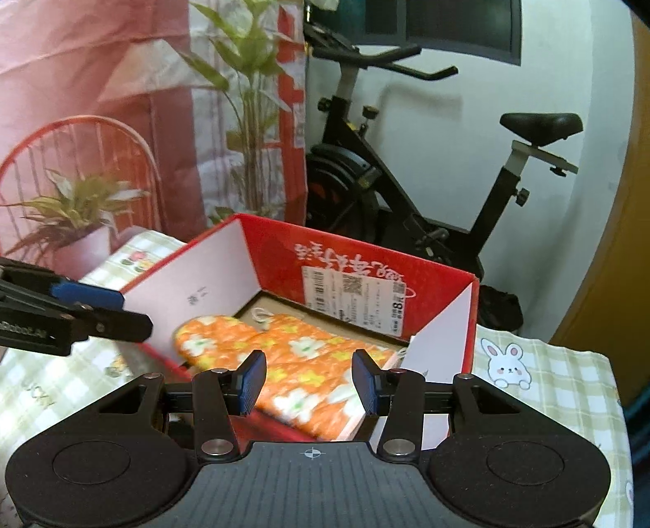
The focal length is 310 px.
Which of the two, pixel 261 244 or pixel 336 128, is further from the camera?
pixel 336 128

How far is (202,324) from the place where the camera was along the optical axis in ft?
0.966

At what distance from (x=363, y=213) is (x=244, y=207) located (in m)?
0.418

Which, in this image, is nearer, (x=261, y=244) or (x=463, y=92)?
(x=261, y=244)

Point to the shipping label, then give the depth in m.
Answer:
[356,301], 0.369 m

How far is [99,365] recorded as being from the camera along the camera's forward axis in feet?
1.024

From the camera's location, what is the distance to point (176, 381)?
0.625ft

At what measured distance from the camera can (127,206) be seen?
56.6cm

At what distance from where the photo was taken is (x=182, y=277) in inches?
12.48

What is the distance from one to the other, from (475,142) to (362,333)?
943mm

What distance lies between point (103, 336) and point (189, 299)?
0.191 metres

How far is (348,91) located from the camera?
900 millimetres

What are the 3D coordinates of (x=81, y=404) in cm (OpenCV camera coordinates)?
(-29.5, 16.6, 25.8)

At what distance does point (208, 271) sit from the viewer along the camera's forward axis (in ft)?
1.150

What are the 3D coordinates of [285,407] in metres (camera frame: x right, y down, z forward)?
(-0.030, 0.112, 0.222)

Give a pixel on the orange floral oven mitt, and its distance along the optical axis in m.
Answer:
[298, 363], 0.275 m

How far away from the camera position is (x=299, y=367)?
0.882 feet

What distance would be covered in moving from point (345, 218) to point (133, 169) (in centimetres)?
73.7

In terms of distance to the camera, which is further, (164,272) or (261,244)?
(261,244)
